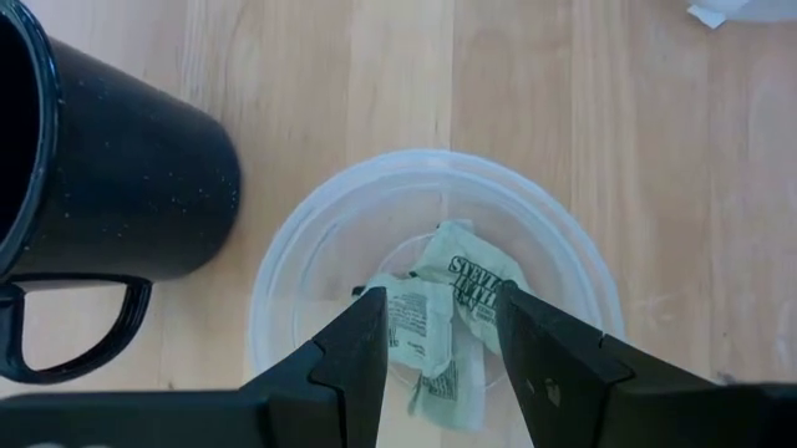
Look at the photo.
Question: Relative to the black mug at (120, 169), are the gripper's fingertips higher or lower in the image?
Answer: lower

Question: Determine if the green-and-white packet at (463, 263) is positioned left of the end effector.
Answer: no

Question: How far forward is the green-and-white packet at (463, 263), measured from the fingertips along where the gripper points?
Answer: 4.5 centimetres

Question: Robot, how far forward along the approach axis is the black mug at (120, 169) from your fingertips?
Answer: 3.1 centimetres

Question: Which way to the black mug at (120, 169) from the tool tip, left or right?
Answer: left

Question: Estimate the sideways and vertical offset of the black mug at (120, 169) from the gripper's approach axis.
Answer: 10.2 centimetres to the left / 2.9 centimetres up

